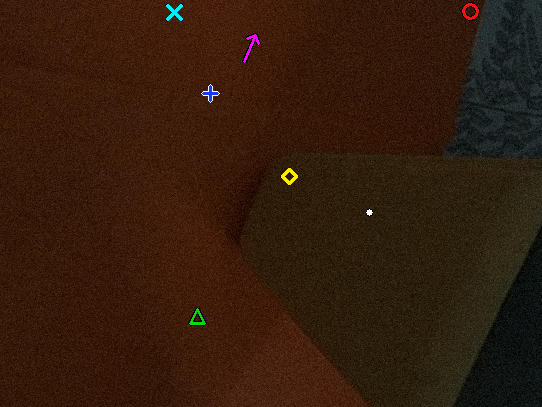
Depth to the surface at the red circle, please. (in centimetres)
It's about 12.9 centimetres away.

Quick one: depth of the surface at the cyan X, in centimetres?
Depth: 8.6 centimetres.

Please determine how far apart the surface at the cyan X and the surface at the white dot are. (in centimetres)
It's about 3.5 centimetres.

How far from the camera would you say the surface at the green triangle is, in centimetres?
The depth is 9.9 centimetres.

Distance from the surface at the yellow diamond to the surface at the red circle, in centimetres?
Estimated: 5.6 centimetres.

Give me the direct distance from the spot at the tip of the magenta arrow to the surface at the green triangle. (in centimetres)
Best guess: 4.1 centimetres.

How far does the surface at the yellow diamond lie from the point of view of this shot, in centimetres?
The camera is 9.7 centimetres from the surface at the yellow diamond.

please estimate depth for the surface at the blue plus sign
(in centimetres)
It's about 9.2 centimetres away.

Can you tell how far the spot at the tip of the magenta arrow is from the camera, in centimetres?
It's roughly 9.6 centimetres from the lens.

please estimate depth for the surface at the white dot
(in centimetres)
I'd say 8.6 centimetres.

